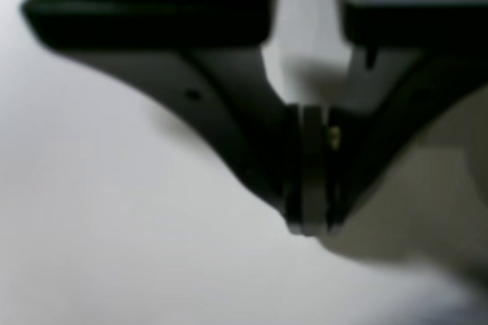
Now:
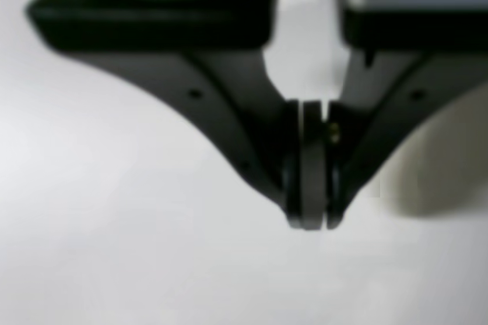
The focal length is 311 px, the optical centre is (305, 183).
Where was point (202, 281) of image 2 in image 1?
out of view
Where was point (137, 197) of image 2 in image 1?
out of view
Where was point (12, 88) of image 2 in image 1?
out of view
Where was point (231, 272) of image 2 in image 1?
out of view
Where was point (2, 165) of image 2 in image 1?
out of view
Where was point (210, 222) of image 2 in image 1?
out of view
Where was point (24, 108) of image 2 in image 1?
out of view
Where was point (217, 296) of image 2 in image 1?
out of view
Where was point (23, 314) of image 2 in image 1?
out of view
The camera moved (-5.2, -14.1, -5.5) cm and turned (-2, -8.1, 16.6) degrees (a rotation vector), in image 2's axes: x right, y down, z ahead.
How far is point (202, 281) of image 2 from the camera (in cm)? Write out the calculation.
Match in image 1: out of view, so can't triangulate
Depth by eye ≈ 16.0 cm
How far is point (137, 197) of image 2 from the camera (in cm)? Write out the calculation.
Match in image 1: out of view, so can't triangulate
Depth by eye ≈ 15.6 cm
